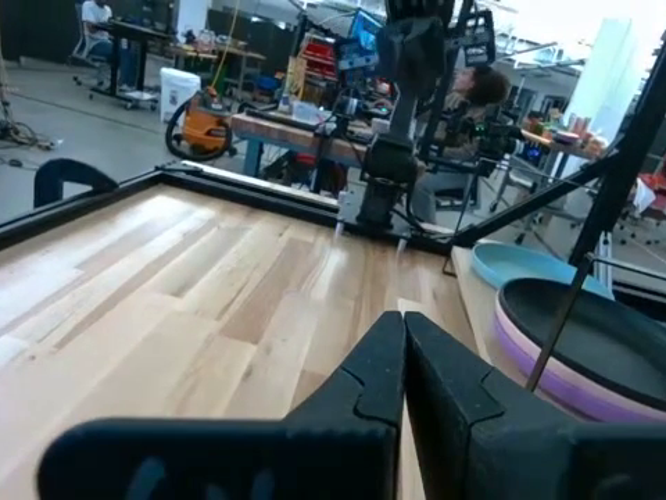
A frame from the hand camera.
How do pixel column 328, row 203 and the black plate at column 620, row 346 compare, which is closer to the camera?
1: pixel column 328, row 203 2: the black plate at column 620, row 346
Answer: 2: the black plate at column 620, row 346
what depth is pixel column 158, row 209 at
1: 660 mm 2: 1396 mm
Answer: 1: 660 mm
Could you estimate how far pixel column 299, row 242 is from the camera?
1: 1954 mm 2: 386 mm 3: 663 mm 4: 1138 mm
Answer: 3: 663 mm
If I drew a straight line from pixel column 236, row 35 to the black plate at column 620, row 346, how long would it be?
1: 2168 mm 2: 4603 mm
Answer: 2: 4603 mm
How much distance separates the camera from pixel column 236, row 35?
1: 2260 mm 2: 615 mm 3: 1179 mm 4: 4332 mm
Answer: 4: 4332 mm
